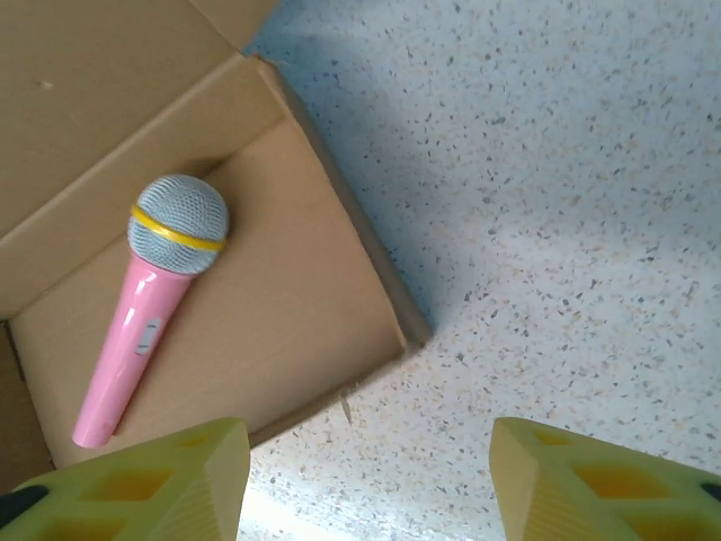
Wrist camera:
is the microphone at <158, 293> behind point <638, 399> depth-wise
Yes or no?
yes

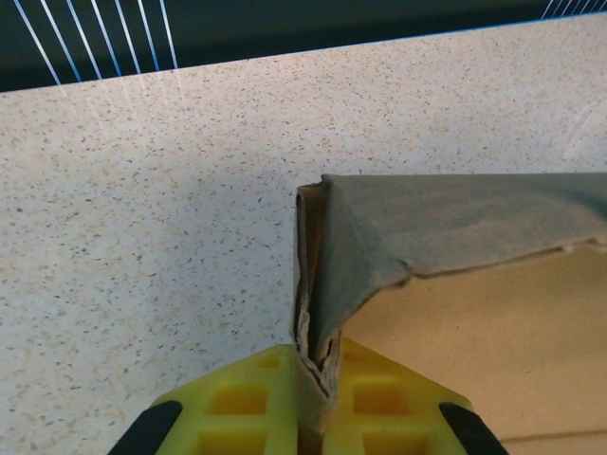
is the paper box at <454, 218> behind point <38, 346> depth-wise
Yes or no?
no

